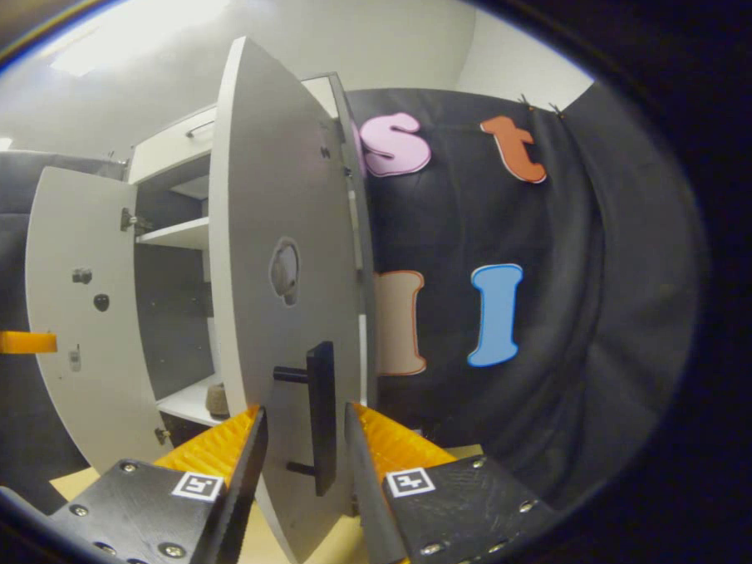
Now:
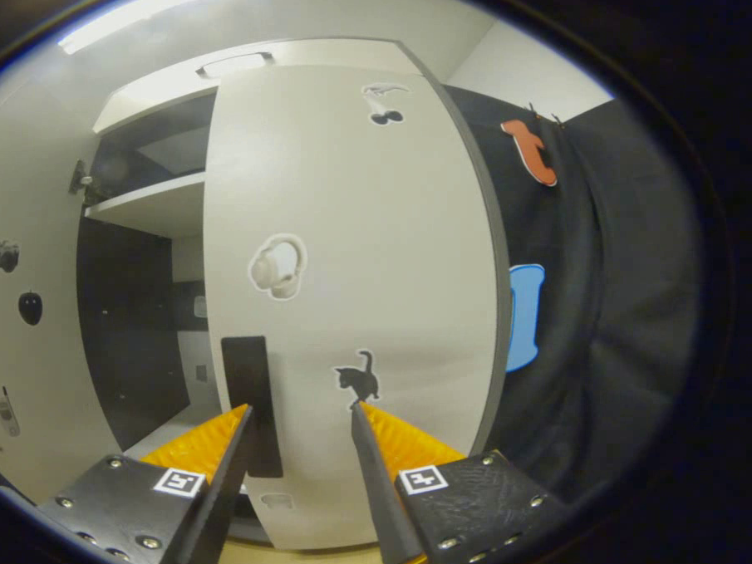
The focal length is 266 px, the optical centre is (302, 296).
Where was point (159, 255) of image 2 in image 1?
[193, 262]
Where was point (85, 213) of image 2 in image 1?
[136, 240]
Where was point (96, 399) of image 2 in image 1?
[144, 360]
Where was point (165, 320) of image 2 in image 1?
[198, 309]
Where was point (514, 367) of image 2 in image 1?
[486, 363]
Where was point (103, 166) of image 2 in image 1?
[144, 207]
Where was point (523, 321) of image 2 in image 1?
[494, 320]
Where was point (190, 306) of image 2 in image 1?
hidden
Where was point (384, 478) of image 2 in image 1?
on the gripper
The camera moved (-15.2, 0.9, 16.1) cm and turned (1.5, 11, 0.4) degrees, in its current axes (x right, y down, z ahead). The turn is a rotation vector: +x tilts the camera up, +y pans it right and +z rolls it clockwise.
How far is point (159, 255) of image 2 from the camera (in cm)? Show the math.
Same point in image 1: (193, 262)
Lens distortion: too large to triangulate
Estimated depth ≈ 51.6 cm
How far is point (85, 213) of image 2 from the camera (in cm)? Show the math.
Same point in image 1: (136, 240)
Lens distortion: too large to triangulate
Estimated depth ≈ 28.6 cm
